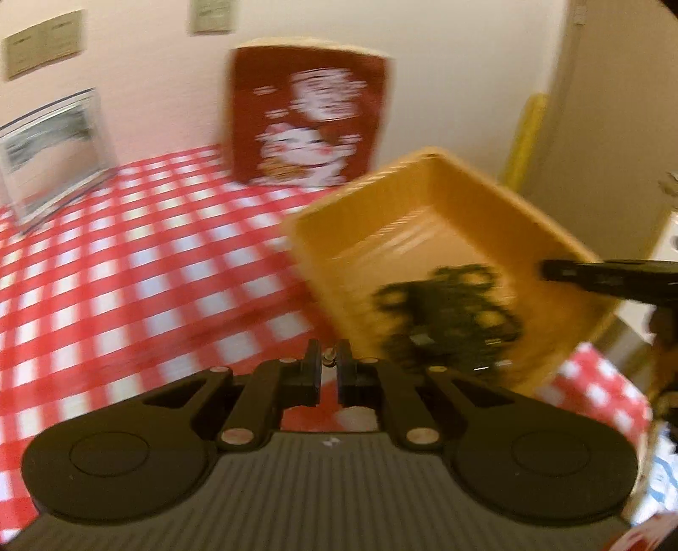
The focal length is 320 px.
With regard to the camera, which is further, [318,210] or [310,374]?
[318,210]

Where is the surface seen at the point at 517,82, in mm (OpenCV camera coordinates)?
(785, -782, 983)

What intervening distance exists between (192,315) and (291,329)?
0.094 m

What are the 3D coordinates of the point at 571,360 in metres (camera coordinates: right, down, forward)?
(0.273, 0.104, 0.269)

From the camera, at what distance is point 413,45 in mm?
671

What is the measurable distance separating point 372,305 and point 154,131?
1.703 ft

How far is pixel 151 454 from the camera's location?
0.158 ft

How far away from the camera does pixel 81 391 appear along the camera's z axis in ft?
0.620

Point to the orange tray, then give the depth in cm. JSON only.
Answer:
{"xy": [382, 221], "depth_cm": 35.8}

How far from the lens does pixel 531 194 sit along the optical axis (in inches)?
52.59

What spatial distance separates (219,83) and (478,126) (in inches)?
37.68

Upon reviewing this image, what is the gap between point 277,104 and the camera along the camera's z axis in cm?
39.6

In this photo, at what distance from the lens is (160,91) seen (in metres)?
0.457

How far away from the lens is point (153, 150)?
520mm

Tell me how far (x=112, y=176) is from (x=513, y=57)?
4.465 feet

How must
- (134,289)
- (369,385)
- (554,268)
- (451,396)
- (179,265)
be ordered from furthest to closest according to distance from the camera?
1. (179,265)
2. (134,289)
3. (554,268)
4. (369,385)
5. (451,396)

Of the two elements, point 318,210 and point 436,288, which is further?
point 318,210

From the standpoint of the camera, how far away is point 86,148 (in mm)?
378
